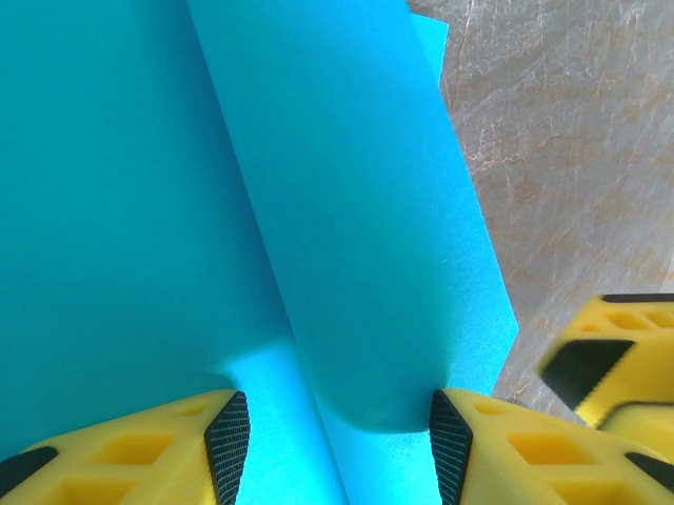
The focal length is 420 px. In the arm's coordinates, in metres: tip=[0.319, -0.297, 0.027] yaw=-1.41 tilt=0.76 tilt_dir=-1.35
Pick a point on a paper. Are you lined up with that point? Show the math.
Paper: pixel (316, 210)
Spot straight below the gripper: (337, 406)
Gap right in the picture ≈ 0.002 m
Gap up in the picture ≈ 0.044 m
Picture right, in the arm's axes = (cos(yaw), sin(yaw)) = (cos(-1.41), sin(-1.41)) = (0.160, -0.987)
Picture up, in the arm's axes = (-sin(yaw), cos(yaw)) = (0.987, 0.160)
Move = gap right × picture right + gap up × picture up = 0.002 × (0.160, -0.987) + 0.044 × (0.987, 0.160) = (0.044, 0.005) m
Target = tip + move = (0.319, -0.297) + (0.044, 0.005) = (0.363, -0.292) m
Distance to move = √(0.044² + 0.005²) = 0.044 m
Lined up (within 0.02 m)? 0.044 ≥ 0.02, so no
